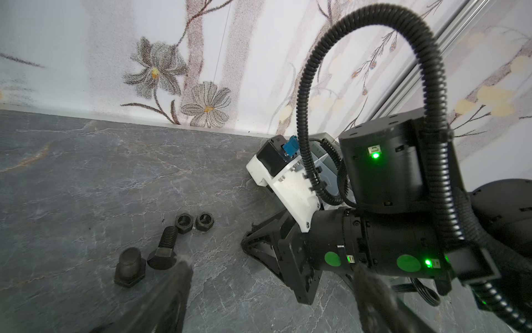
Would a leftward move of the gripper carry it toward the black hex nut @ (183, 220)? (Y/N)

Y

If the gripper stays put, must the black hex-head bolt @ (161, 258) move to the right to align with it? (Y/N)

Y

